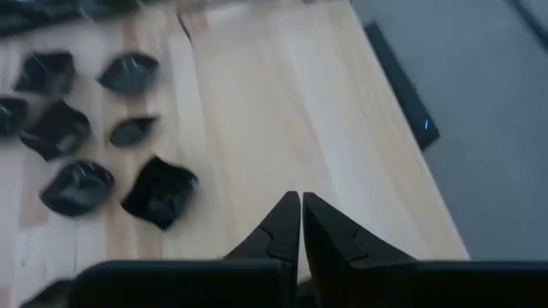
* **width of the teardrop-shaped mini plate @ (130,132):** 5.9 centimetres.
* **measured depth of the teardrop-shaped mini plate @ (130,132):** 44.1 centimetres.
